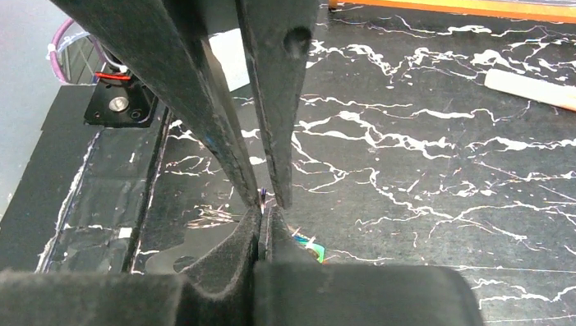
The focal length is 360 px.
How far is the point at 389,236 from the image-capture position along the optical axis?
30.1 cm

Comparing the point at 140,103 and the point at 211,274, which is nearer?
the point at 211,274

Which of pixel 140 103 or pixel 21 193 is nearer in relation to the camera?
pixel 21 193

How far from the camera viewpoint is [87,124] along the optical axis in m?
0.365

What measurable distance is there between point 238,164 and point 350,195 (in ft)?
0.685

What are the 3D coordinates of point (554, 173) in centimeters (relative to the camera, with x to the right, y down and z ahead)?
(25.0, 1.0, 33.6)

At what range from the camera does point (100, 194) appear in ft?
1.060

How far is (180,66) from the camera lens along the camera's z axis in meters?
0.094

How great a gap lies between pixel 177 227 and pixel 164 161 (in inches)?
2.82

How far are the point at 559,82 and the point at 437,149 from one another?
0.180m

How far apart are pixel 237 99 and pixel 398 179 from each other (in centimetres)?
18.5

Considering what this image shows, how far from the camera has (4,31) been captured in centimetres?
44.9

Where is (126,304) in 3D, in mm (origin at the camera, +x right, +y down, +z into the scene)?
(-14, 13, 31)

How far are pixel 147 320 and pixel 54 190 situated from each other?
0.356 meters

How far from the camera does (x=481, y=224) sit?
1.007ft

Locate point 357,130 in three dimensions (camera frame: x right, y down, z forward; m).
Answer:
(0.070, -0.032, 0.362)

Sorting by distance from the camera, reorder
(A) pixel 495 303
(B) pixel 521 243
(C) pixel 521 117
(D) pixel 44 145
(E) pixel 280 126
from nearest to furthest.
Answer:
(E) pixel 280 126, (A) pixel 495 303, (B) pixel 521 243, (D) pixel 44 145, (C) pixel 521 117

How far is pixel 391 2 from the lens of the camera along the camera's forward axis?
0.445 metres

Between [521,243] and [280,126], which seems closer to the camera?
[280,126]

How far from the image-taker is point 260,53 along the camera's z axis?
9.6 cm

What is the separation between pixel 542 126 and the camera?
36.7 centimetres

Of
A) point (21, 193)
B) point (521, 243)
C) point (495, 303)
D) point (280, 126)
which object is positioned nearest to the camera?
point (280, 126)

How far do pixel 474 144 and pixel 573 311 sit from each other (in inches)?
6.30
